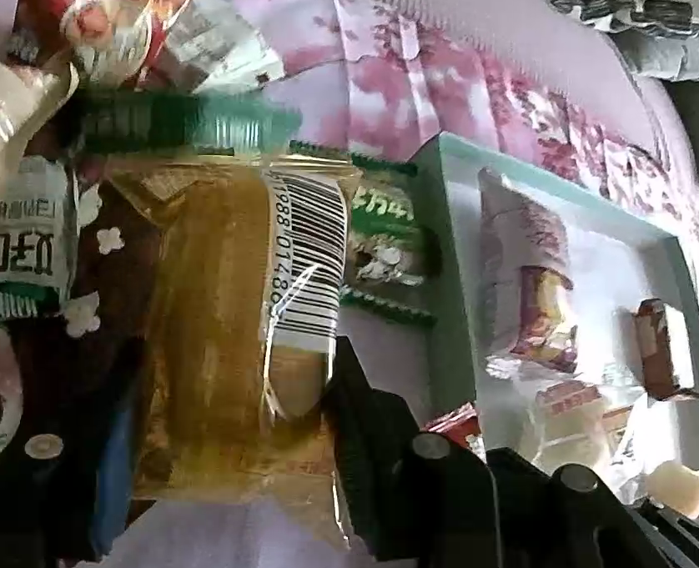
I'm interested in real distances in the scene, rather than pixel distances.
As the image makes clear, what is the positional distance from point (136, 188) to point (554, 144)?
34.2 cm

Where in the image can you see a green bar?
[183, 123]

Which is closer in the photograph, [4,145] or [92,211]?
[4,145]

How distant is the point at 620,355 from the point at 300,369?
0.921ft

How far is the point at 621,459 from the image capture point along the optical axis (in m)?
0.19

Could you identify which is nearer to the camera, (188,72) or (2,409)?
(2,409)

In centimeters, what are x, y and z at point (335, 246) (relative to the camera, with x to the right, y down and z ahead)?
(-0.3, -0.9, 12.1)

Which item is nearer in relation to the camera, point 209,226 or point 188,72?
point 209,226

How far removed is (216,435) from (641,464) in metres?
0.20

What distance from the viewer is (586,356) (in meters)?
0.28

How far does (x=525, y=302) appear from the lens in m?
0.22

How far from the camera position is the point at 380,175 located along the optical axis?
0.708 ft

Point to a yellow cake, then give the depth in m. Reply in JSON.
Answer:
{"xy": [225, 298], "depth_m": 0.099}

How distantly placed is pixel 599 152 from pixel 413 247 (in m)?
0.31

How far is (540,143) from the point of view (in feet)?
1.17

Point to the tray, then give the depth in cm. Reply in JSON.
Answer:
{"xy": [450, 248], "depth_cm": 21.5}

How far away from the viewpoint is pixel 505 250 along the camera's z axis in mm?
237

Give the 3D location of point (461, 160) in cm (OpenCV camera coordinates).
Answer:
(6.0, -6.2, 25.8)

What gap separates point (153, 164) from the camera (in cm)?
11.4

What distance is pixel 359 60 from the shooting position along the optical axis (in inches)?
10.99
